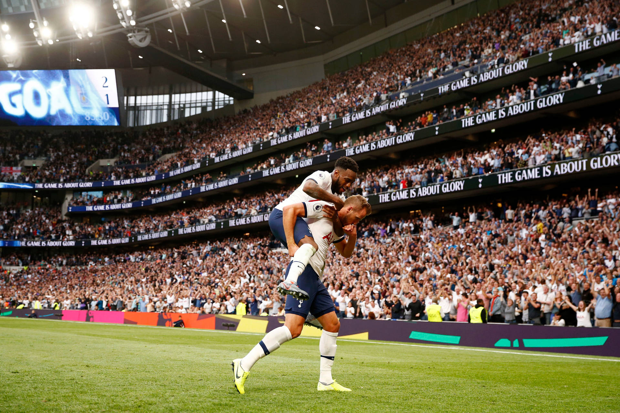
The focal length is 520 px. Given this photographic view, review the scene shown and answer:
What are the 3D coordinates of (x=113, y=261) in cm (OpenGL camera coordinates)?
(-2076, -579, -5516)

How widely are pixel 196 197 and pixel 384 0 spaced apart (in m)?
25.0

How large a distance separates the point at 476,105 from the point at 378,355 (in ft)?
79.8

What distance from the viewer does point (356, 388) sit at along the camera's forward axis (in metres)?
5.68

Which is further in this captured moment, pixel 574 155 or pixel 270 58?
pixel 270 58

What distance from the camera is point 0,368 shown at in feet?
20.5

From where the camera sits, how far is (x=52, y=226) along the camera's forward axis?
5931cm

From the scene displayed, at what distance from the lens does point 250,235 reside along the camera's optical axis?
4562 centimetres

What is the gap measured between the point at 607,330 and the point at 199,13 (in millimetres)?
41605

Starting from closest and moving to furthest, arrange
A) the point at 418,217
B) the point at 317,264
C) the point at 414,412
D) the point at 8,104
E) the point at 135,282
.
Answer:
the point at 414,412
the point at 317,264
the point at 418,217
the point at 135,282
the point at 8,104

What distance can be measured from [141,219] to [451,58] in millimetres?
37925

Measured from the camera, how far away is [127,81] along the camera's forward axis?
64.8 meters

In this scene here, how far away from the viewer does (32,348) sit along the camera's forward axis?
988cm

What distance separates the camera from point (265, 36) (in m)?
49.7

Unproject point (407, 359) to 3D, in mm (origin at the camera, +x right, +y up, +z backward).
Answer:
(1919, -3020, -10273)

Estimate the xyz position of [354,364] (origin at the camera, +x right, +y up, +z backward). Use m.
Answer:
(0.73, -2.61, -8.59)

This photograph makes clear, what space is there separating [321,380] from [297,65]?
49518 millimetres

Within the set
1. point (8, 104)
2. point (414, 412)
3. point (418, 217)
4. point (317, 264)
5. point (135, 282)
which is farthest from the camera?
point (8, 104)

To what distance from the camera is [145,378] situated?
5805 millimetres

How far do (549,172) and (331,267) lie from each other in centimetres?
1152

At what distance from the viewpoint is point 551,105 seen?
81.9ft

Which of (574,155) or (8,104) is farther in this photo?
(8,104)
